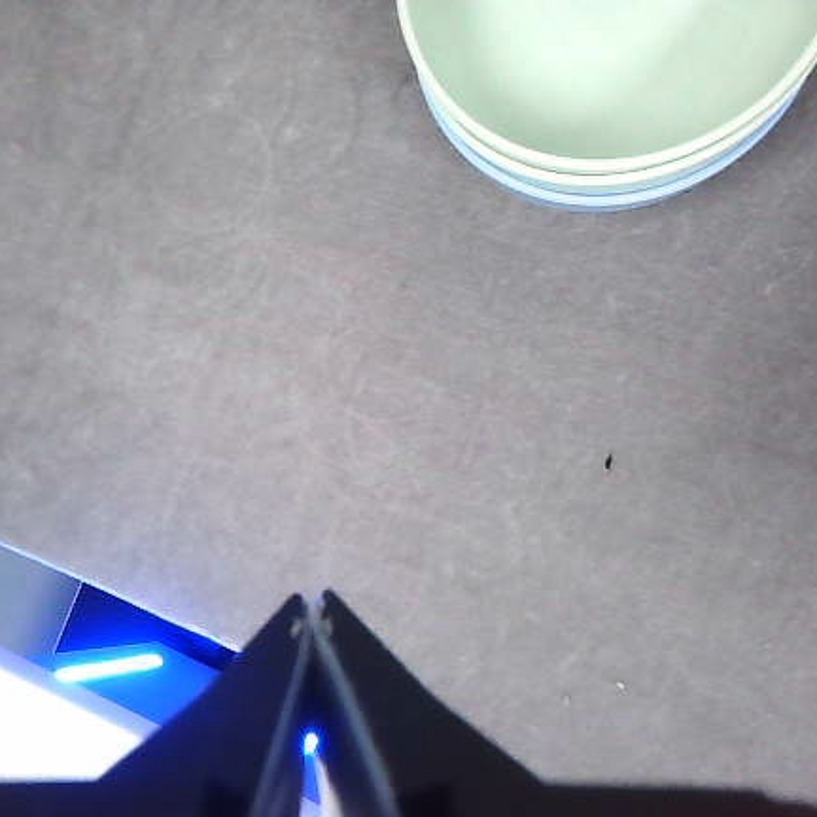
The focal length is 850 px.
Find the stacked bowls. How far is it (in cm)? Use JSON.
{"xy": [619, 86], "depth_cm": 34.3}
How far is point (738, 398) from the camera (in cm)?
32.8
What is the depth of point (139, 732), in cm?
37.3
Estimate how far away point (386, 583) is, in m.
0.35
